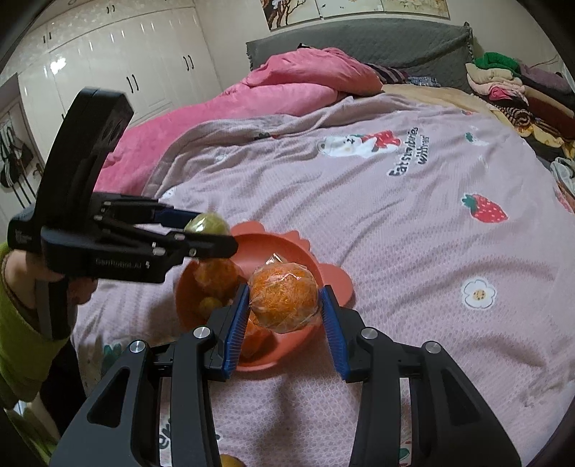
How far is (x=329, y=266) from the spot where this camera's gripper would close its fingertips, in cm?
7.1

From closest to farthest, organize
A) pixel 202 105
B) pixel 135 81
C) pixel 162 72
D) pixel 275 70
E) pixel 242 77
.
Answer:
pixel 202 105 < pixel 275 70 < pixel 135 81 < pixel 162 72 < pixel 242 77

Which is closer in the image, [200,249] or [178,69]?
[200,249]

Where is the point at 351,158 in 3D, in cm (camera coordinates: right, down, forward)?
(11.3, -13.2, 34.3)

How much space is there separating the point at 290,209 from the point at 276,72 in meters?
0.738

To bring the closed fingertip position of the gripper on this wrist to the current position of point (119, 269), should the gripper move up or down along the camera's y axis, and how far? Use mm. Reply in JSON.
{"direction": "up", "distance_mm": 19}

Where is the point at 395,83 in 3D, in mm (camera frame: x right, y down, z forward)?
(757, -1053, 1098)

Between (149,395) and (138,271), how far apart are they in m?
0.067

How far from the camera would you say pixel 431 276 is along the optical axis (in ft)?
0.509

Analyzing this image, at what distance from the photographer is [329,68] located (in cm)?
67.9

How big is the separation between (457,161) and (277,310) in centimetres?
38.3

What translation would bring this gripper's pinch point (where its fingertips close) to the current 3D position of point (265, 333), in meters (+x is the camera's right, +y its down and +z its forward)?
(-0.016, 0.039, 0.031)

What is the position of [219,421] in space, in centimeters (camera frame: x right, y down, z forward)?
(-5.1, 14.4, 12.1)

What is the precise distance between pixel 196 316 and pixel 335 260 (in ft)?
0.476

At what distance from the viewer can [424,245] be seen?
0.592ft

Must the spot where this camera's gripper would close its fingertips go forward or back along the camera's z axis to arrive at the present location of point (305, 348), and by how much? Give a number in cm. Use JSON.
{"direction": "forward", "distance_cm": 2.2}

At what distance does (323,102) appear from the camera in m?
0.678

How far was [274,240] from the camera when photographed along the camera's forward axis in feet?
0.743

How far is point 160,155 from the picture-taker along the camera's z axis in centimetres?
41.2

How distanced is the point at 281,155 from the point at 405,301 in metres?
0.336

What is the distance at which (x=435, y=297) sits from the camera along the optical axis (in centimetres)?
14.3

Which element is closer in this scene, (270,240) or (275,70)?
(270,240)

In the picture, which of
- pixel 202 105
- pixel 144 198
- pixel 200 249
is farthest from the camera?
pixel 202 105

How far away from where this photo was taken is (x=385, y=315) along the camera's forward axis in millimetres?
151

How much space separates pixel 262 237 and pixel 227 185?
0.511 ft

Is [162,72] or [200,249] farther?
[162,72]

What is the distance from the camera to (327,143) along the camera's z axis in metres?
0.388
